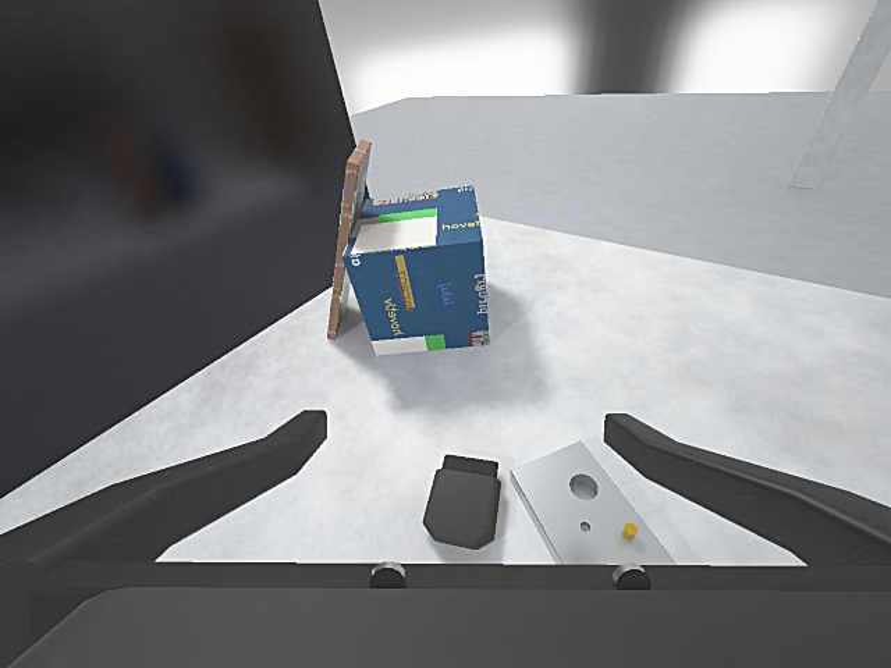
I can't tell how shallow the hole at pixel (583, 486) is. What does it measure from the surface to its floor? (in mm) 10 millimetres
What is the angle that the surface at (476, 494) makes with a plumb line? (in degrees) 90 degrees
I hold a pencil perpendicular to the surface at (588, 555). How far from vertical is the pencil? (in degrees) 0 degrees
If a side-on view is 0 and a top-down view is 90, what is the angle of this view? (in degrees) 41 degrees
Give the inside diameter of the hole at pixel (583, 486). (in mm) 14 millimetres
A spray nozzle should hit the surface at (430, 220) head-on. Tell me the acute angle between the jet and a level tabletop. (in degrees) 90 degrees
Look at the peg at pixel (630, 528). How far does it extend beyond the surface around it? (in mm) 7 millimetres
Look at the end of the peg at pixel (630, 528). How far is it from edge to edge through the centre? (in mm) 6 millimetres
